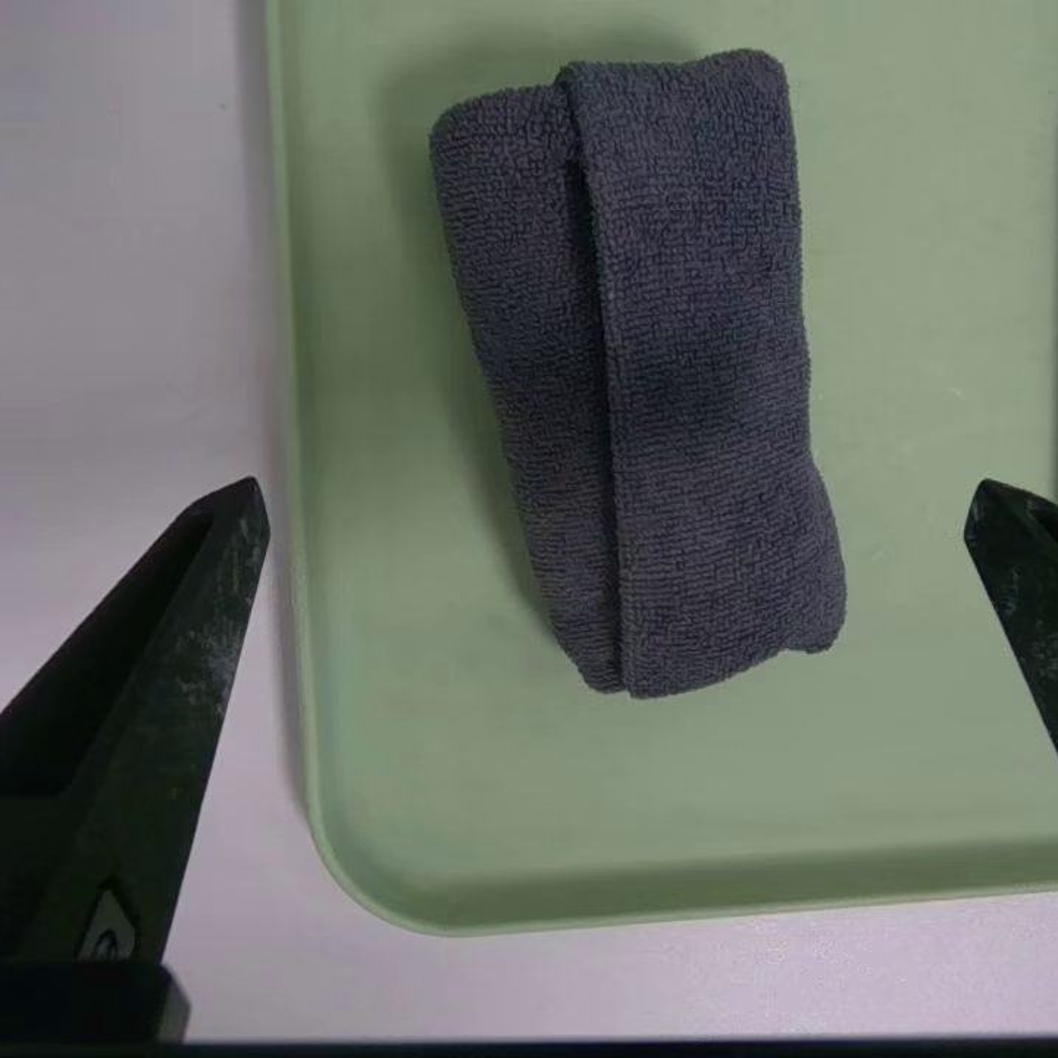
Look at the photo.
How wide is the dark grey cloth where the fingers would close on it?
Answer:
Probably around 0.061 metres.
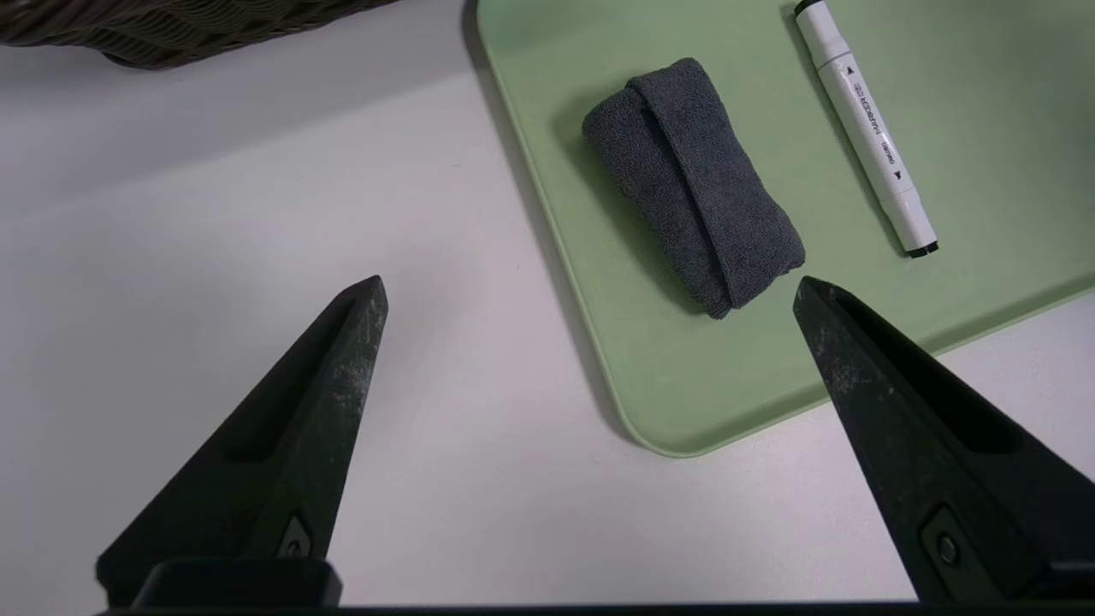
How wide is the dark grey terry cloth where the fingers would close on it?
Answer:
Probably around 0.056 metres.
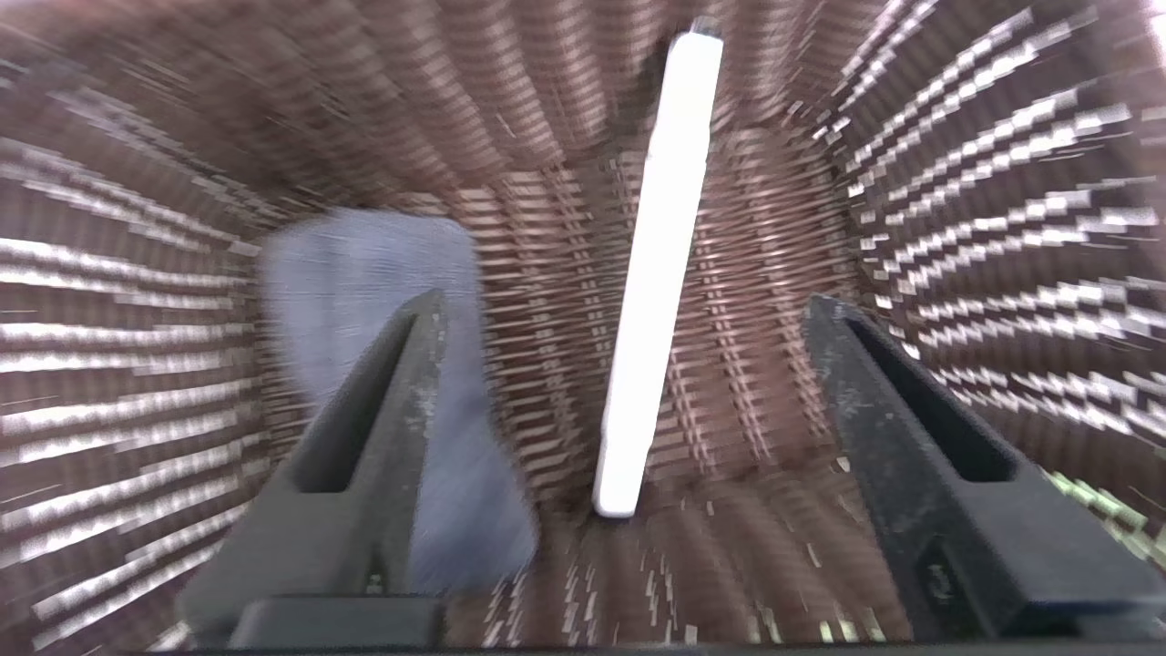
How wide is the white marker where the fingers would close on it?
Answer:
Probably around 0.017 metres.
